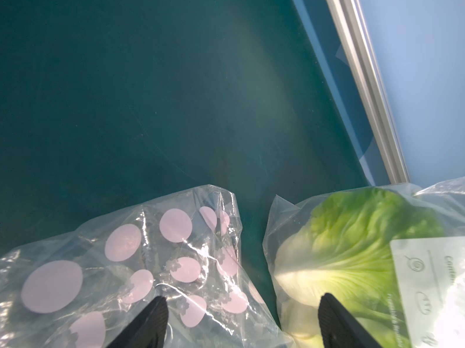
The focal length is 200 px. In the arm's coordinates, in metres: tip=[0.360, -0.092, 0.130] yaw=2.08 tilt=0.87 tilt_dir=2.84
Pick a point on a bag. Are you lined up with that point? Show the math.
Bag: at (431, 258)
Spot straight below the gripper: (162, 255)
Gap right in the image: about 0.138 m
Gap up in the image: about 0.007 m
Image right, in the arm's axes = (cos(yaw), sin(yaw)) = (cos(2.08), sin(2.08)) = (-0.487, 0.873)
Image up, in the arm's axes = (-sin(yaw), cos(yaw)) = (-0.873, -0.487)
Move = gap right * image right + gap up * image up = 0.138 * (-0.487, 0.873) + 0.007 * (-0.873, -0.487) = (-0.073, 0.117) m
New position = tip + move = (0.360, -0.092) + (-0.073, 0.117) = (0.287, 0.025) m
Distance to move = sqrt((-0.073)^2 + 0.117^2) = 0.138 m
Lined up (within 0.02 m)? 0.138 >= 0.02, so no
